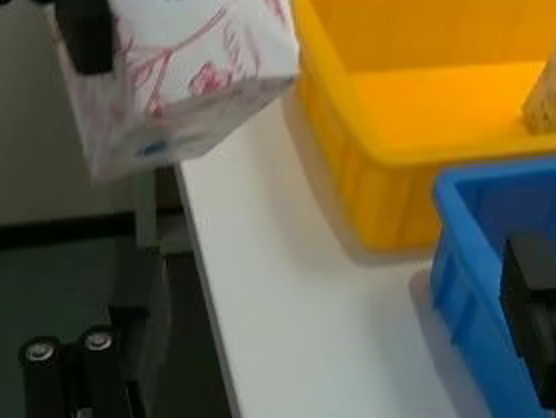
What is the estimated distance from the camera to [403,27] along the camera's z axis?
1.705 feet

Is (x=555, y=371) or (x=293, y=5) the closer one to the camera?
(x=555, y=371)

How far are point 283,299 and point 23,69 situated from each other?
815mm

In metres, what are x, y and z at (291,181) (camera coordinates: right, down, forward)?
(0.008, -0.017, 0.481)

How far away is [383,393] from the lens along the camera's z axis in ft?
1.23

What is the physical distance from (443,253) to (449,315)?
0.04 metres

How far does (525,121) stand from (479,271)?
21.2 cm

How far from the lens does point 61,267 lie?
4.311 ft

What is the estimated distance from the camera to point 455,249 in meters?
0.35

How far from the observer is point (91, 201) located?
1309mm

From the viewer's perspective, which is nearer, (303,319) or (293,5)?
(303,319)

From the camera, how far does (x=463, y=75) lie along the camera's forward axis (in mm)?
546

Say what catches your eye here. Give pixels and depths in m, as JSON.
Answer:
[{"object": "blue tray", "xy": [471, 281], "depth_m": 0.340}]

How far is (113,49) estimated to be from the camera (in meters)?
0.19

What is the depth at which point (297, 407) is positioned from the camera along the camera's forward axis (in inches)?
14.55

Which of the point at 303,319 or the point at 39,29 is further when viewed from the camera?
the point at 39,29

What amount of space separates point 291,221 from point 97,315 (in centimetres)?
86.5

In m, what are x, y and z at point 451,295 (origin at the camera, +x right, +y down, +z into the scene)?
(0.085, 0.042, 0.386)
